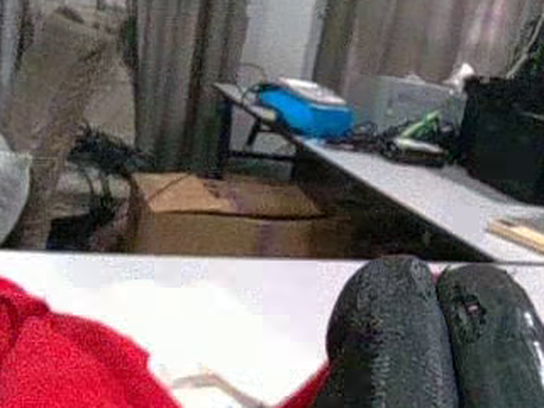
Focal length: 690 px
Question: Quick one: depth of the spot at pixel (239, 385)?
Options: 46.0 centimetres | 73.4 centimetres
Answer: 46.0 centimetres

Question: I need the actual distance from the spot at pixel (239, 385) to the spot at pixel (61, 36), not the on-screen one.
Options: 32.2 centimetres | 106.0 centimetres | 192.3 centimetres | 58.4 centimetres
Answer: 106.0 centimetres

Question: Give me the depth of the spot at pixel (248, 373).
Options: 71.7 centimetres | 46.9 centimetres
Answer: 46.9 centimetres

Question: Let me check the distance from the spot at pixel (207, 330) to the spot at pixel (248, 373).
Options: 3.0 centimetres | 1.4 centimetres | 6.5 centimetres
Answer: 6.5 centimetres

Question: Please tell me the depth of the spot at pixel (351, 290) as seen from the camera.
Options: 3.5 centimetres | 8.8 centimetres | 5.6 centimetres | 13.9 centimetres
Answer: 8.8 centimetres

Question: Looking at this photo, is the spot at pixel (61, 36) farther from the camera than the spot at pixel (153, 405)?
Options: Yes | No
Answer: Yes

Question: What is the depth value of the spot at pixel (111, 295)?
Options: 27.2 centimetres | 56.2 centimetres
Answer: 56.2 centimetres

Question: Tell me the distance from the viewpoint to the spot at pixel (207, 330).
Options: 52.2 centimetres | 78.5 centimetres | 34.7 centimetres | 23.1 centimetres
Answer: 52.2 centimetres

